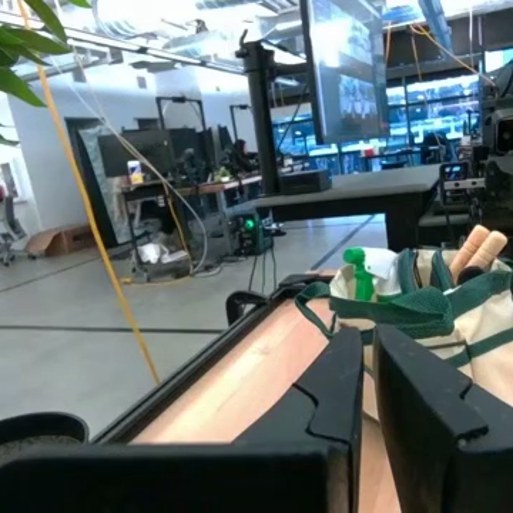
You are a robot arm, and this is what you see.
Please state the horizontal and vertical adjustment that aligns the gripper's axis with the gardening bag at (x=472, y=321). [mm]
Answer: Go 97 millimetres right and 94 millimetres down.
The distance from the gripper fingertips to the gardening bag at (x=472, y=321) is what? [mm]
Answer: About 236 millimetres straight-line.
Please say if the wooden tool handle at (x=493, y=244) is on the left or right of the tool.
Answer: Right, as far as I can tell.
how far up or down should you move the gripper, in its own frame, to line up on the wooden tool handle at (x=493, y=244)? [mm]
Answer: Go 75 millimetres down.
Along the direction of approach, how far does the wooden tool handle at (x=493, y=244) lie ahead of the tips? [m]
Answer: About 0.310 metres.
